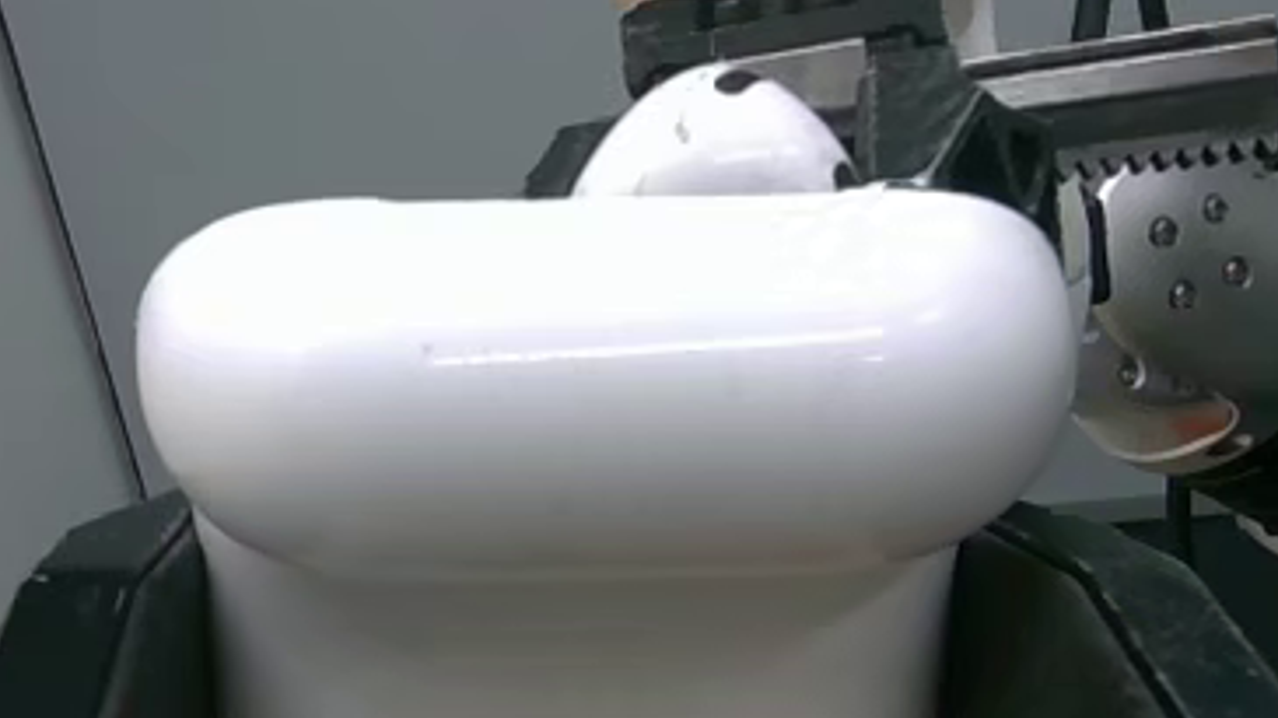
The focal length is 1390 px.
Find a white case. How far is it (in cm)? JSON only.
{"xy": [603, 523], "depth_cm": 7.3}
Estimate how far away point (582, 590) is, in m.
0.086
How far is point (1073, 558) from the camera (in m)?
0.080
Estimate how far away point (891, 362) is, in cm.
7.0
